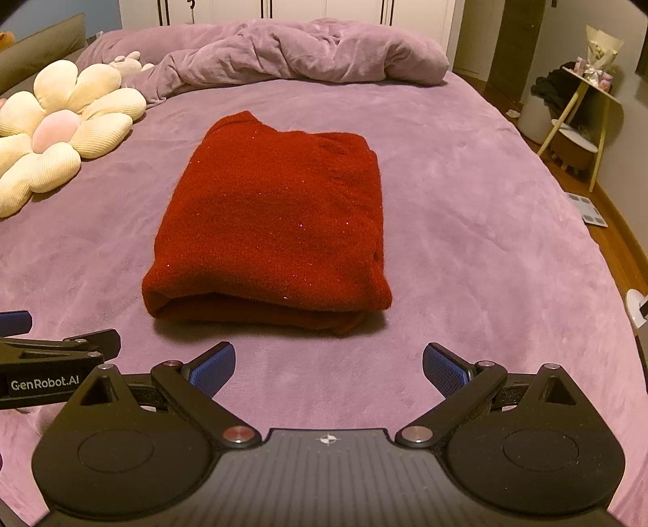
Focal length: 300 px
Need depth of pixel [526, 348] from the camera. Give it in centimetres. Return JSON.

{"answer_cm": 24.5}

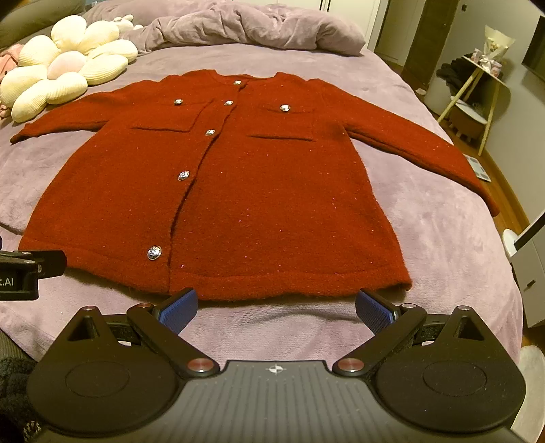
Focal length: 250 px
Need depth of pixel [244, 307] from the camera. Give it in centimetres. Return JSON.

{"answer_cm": 24.0}

